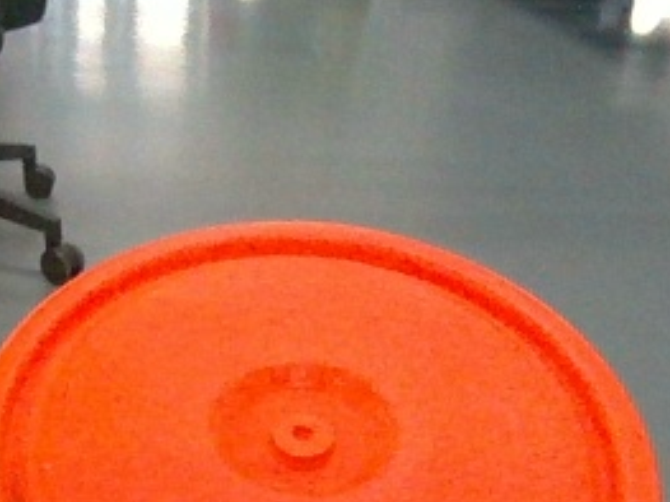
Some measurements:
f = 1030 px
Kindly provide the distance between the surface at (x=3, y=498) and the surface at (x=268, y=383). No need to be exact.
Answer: About 19 mm
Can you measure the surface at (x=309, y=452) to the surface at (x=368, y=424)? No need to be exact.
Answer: About 5 mm
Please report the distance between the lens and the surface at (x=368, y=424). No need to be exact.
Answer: About 69 mm
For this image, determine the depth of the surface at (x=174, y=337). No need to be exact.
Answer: About 72 mm
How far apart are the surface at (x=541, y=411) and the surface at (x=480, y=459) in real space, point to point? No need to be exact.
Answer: About 6 mm
